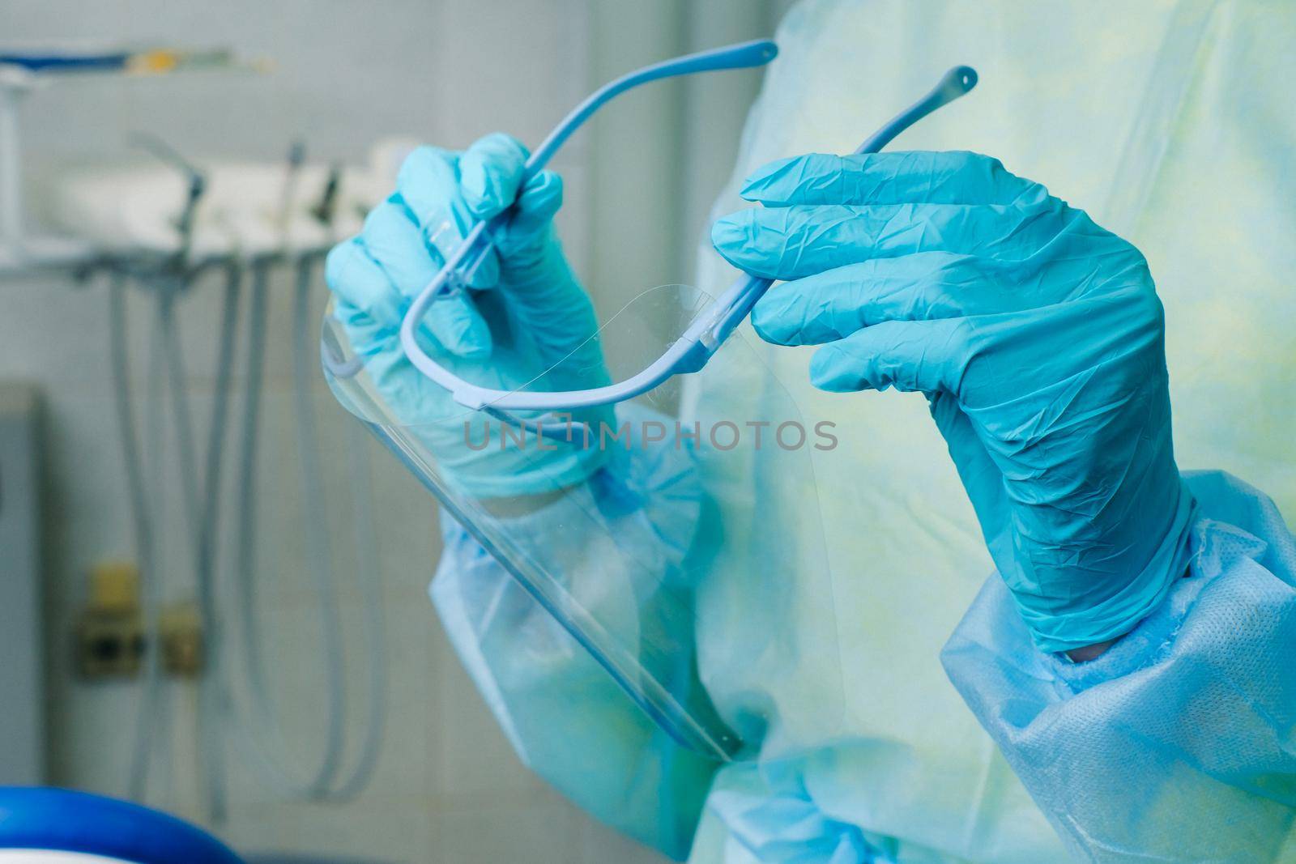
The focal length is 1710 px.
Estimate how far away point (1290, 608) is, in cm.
45.9
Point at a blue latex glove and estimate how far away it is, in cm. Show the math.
Position in the image: (991, 359)
Endpoints: (816, 157), (1174, 576)
Apparent size = sqrt((1174 - 816)**2 + (576 - 157)**2) = 551 px
True size ~ 15.4 cm
Distance = focal length * true size / apparent size = 1710 * 15.4 / 551 = 47.8 cm
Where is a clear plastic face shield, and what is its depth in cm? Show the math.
Position in the image: (633, 472)
Endpoints: (472, 228), (803, 741)
Apparent size = sqrt((803 - 472)**2 + (741 - 228)**2) = 611 px
True size ~ 19.3 cm
Distance = focal length * true size / apparent size = 1710 * 19.3 / 611 = 54.0 cm
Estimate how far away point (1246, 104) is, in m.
0.531
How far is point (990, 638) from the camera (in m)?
0.501
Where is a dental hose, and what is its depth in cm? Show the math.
Position in the image: (191, 503)
Endpoints: (172, 278), (214, 814)
Apparent size = sqrt((214 - 172)**2 + (814 - 278)**2) = 538 px
True size ~ 33.7 cm
Distance = focal length * true size / apparent size = 1710 * 33.7 / 538 = 107.1 cm
